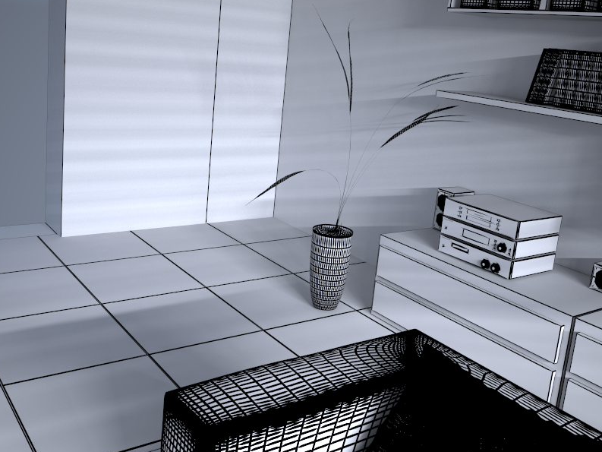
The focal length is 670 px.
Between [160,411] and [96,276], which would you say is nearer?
[160,411]

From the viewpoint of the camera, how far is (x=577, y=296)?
2.91m

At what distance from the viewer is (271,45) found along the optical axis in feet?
16.1

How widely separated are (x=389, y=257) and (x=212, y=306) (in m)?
0.96

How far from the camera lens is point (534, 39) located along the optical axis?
10.8 feet

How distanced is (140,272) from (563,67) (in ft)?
8.29

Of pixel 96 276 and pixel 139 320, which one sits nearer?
pixel 139 320

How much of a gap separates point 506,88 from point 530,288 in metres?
1.12

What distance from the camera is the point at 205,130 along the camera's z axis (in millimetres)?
4788

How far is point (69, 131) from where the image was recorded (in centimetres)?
422

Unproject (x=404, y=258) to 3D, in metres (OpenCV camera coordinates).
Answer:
(0.52, 0.16, 3.38)

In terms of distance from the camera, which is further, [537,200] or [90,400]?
[537,200]

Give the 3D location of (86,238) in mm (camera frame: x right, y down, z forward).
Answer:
(-1414, 79, 4427)

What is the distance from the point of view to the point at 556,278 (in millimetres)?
3117

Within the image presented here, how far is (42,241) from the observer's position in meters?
4.27

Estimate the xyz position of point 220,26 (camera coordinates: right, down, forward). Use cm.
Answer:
(-57, -141, 462)

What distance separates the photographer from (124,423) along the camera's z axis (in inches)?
97.8

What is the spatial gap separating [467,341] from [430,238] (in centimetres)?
64

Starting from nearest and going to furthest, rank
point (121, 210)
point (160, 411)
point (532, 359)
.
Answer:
point (160, 411), point (532, 359), point (121, 210)

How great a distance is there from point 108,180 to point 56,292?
1.13 metres

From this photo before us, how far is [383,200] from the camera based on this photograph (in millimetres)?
4308

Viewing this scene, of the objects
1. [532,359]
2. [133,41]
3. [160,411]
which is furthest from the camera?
[133,41]

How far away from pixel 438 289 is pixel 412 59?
1508 mm
